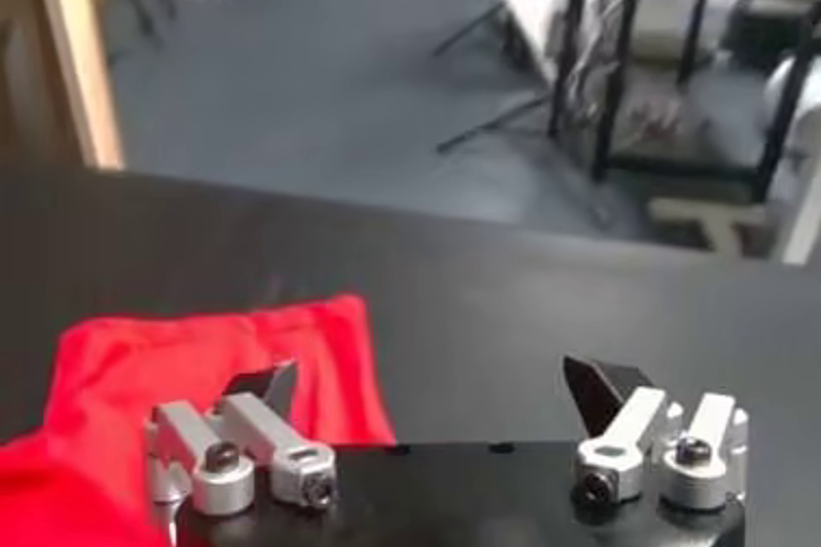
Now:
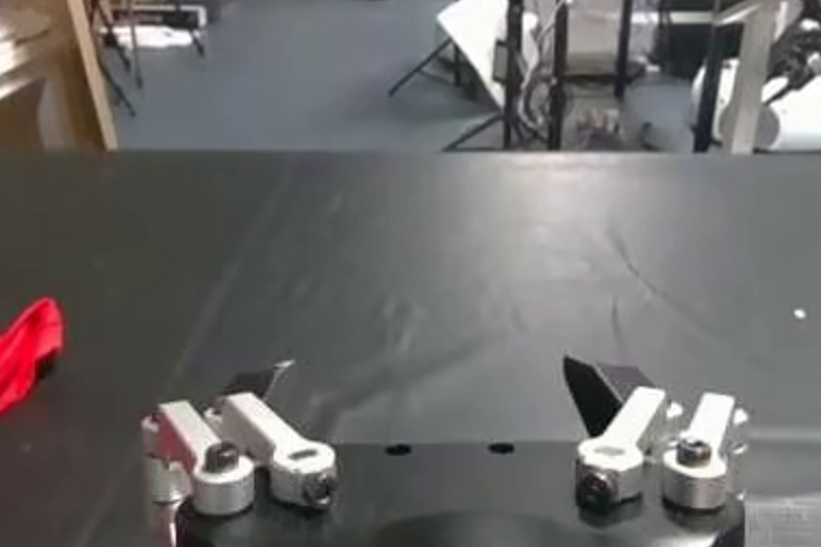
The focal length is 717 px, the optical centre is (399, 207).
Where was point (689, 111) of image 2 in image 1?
[761, 112]
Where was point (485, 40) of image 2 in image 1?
[543, 8]
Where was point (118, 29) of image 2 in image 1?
out of view
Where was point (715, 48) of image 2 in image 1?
[805, 46]
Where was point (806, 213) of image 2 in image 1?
out of view
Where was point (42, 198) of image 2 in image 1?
out of view
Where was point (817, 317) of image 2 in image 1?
out of view
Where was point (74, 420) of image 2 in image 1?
out of view
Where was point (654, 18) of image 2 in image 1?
out of view
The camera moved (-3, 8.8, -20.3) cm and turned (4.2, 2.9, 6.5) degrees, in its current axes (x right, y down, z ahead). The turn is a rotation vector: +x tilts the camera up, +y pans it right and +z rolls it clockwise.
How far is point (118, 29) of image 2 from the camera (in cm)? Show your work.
Same point in image 1: out of view, so can't triangulate
Depth by eye ≈ 461.1 cm
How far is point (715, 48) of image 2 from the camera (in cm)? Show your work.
Same point in image 1: (805, 46)
Lens distortion: small
Without the rotation = (805, 46) rotated by (-4.2, -2.9, -6.5) degrees = (736, 63)
Parallax in x = 736 − 715 = 21 px
Pixels from centre = 736 − 399 = 337 px
Depth = (focal length × move right − pixels from centre × move ahead) ÷ parallax = (717 × (-3) − 337 × (-20.3)) ÷ 21 = (-2151 − (-6841.1)) ÷ 21 = 4690.1 ÷ 21 = 223.3 cm
